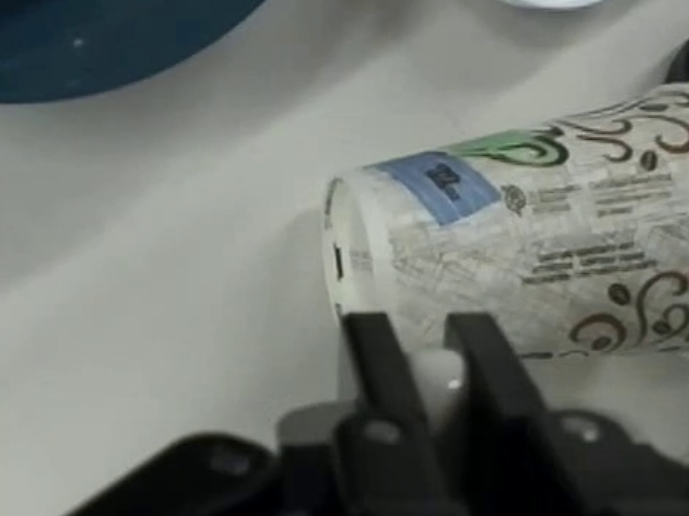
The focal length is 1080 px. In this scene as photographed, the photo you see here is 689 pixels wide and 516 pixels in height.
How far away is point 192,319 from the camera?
35.2 centimetres

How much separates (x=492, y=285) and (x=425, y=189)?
0.03 metres

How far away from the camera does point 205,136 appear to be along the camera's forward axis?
335mm

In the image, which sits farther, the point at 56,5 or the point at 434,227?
the point at 434,227

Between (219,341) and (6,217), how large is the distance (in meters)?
0.08

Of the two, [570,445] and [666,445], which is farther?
[666,445]

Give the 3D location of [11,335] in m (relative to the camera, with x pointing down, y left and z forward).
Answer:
(0.024, 0.104, 0.329)

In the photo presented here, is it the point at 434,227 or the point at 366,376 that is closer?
the point at 366,376

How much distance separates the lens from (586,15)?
1.239 feet

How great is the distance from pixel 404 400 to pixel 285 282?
224 millimetres

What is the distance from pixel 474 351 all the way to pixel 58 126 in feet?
0.65

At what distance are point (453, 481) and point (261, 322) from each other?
0.698ft

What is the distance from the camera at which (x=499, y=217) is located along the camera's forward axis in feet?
1.02

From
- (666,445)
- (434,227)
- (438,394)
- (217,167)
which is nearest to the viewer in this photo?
(438,394)

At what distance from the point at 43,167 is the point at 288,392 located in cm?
11.7

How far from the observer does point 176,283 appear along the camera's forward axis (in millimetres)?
346

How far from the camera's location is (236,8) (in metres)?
0.26

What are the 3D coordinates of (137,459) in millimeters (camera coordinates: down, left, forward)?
(68, 70, 359)

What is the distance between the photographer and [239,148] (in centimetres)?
34.1

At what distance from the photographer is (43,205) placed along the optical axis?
1.052 ft

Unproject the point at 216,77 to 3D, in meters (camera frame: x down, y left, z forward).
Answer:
(-0.056, 0.040, 0.331)

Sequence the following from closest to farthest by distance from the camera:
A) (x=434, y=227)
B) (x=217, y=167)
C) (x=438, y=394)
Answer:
(x=438, y=394), (x=434, y=227), (x=217, y=167)

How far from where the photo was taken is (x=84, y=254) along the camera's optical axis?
33.1 cm
